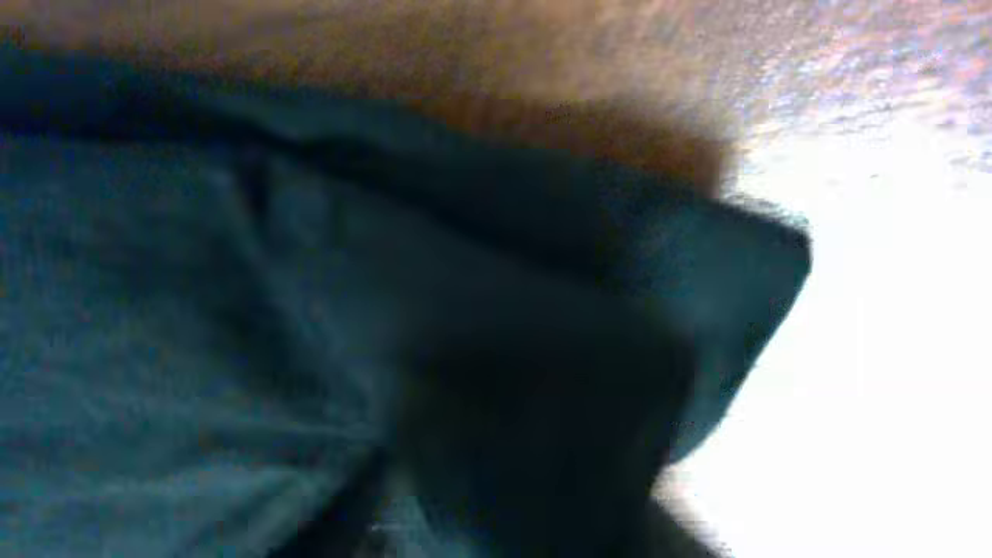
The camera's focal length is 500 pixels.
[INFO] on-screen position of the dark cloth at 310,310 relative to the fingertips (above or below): above
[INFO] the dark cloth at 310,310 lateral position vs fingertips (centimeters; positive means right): -3
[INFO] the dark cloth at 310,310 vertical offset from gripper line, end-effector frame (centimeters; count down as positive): -3
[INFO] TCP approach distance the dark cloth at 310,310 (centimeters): 1
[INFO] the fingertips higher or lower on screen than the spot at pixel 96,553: higher
